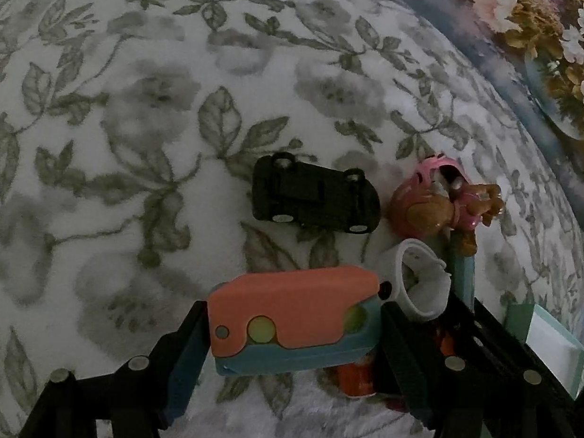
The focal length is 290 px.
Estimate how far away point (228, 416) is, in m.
0.130
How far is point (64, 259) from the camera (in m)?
0.118
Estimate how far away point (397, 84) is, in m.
0.224
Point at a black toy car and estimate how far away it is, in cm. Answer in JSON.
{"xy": [290, 190], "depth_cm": 13.9}
